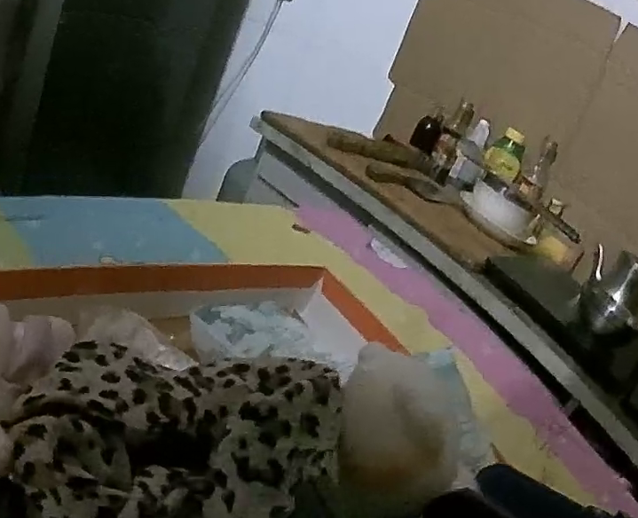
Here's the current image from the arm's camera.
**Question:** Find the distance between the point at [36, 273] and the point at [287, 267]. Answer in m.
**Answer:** 0.138 m

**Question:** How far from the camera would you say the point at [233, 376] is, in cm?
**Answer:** 14.3 cm

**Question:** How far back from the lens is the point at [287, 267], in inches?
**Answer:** 11.8 in

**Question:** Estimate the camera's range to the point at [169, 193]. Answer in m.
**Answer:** 2.196 m

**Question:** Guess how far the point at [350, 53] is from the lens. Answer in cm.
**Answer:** 167.5 cm

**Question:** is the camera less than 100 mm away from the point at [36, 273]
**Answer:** no

